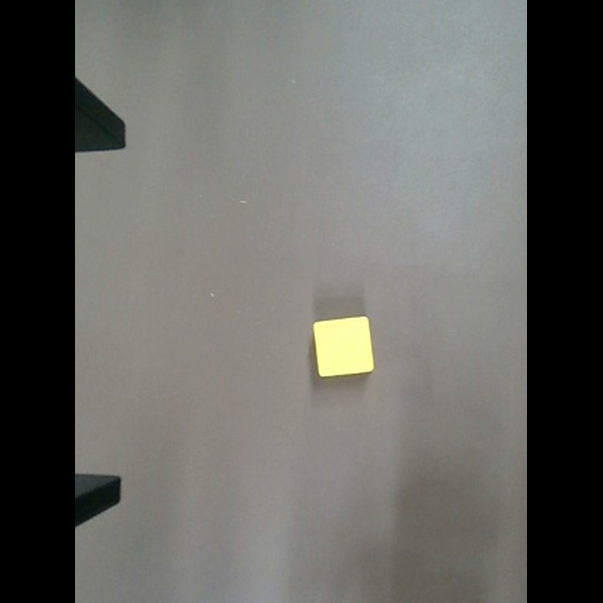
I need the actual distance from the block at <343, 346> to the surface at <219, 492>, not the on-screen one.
199 mm.

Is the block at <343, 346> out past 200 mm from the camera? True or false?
True.

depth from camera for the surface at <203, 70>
586 mm.

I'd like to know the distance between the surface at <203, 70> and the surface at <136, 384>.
327 mm.

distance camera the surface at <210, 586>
529 mm.

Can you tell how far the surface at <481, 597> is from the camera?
501 mm.

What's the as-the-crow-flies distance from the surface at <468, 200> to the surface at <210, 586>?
459 mm.

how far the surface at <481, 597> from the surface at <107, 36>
681 mm.

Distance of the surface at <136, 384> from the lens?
559 mm.

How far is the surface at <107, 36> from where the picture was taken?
602 mm.

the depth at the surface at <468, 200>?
543 mm.

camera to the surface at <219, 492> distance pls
538 mm.

